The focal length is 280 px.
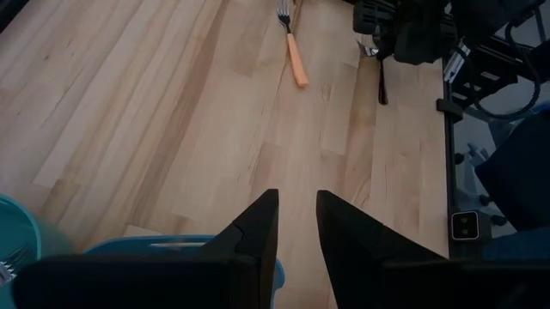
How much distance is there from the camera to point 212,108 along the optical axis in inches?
16.62

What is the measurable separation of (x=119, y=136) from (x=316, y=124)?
0.964 feet

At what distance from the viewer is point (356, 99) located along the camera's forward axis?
0.504m

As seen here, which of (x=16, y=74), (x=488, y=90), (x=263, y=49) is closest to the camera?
(x=16, y=74)

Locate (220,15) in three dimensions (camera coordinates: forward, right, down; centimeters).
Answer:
(48.9, -10.0, -25.2)

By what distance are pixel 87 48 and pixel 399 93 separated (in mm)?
535

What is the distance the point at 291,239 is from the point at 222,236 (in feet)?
1.096

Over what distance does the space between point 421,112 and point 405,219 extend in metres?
0.223

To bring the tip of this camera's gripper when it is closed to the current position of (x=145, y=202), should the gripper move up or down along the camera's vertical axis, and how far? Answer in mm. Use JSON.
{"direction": "down", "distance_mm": 39}

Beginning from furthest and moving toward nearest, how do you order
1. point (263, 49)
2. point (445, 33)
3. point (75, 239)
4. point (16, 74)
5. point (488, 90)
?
point (488, 90), point (263, 49), point (445, 33), point (16, 74), point (75, 239)

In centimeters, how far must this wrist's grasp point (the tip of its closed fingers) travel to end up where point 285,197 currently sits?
29.8

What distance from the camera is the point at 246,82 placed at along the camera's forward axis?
454 mm

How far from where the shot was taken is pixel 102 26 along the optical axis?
42.1 cm

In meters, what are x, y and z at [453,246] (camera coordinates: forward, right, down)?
(0.444, 0.284, 0.144)

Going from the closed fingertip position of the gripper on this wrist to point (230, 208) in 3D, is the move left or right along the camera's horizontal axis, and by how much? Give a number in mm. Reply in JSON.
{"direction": "left", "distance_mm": 73}

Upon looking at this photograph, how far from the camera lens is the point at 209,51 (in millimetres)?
456

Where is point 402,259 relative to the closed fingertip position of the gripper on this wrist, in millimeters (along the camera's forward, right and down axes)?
(-53, 16, 2)

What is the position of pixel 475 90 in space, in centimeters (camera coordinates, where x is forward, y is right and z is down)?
(72.5, 52.3, -17.6)

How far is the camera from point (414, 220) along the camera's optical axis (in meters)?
0.449

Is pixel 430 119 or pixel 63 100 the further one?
pixel 430 119

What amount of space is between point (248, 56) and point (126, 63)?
0.189 metres

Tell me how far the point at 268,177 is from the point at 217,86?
0.543 feet

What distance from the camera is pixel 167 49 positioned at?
1.433 ft

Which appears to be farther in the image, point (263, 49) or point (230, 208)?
point (263, 49)

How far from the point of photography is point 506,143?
3.384 feet

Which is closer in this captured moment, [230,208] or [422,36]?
[230,208]

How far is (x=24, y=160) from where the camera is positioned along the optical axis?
0.333 metres
